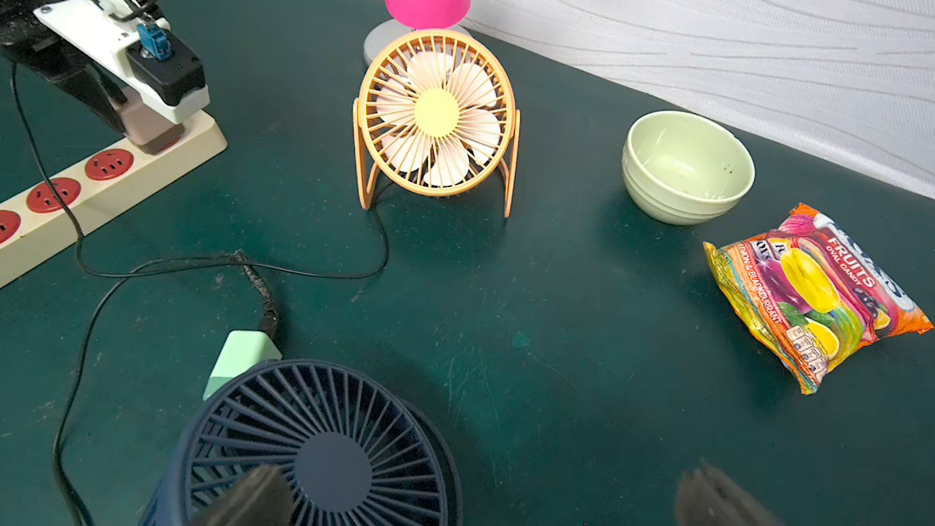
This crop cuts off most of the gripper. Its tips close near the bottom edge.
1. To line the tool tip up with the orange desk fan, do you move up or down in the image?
Up.
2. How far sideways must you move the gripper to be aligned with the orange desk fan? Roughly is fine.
Left 4 cm.
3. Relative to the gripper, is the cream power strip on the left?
Yes.
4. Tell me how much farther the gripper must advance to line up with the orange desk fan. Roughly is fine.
Approx. 31 cm.
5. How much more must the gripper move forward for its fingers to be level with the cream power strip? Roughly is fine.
Approx. 23 cm.
